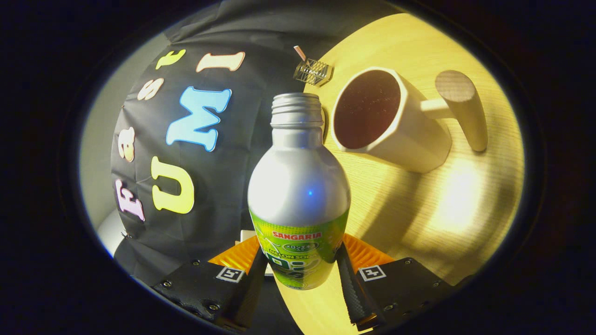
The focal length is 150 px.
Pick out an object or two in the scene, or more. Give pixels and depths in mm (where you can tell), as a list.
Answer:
- white cup (389,118)
- silver bottle (298,186): 73 mm
- light wooden table (447,204)
- thick handle (458,109)
- black cloth wall (219,177): 619 mm

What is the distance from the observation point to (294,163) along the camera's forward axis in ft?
0.252

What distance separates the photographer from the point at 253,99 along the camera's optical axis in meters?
0.612

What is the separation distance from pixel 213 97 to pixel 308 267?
0.798 m

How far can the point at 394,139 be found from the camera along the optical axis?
8.0 centimetres

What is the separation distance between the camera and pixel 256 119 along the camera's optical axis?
24.91 inches

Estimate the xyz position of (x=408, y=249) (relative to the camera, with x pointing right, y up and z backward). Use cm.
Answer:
(12.8, -10.6, -12.9)

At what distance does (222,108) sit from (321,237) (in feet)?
2.416

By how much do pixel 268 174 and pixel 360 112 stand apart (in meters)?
0.119

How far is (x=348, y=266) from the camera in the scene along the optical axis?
80mm

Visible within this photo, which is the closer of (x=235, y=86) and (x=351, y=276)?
(x=351, y=276)

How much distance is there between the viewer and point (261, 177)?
80mm

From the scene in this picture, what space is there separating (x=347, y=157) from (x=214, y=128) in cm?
60.4

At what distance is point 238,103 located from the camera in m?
0.593

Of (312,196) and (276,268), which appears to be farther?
(276,268)

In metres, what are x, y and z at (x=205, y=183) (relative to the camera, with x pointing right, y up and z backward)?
(-0.449, -0.050, -0.600)

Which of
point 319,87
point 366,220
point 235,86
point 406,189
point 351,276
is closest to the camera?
point 351,276

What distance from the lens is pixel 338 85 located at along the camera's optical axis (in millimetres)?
346
